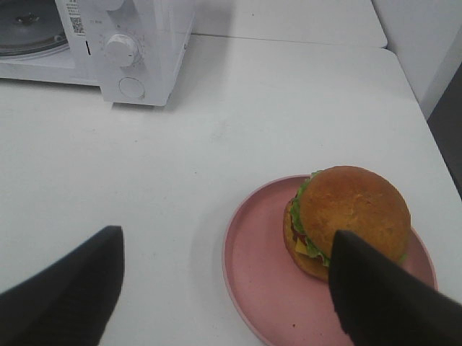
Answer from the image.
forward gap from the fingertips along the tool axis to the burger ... 0.164 meters
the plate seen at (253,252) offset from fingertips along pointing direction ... 0.218 meters
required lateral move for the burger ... right
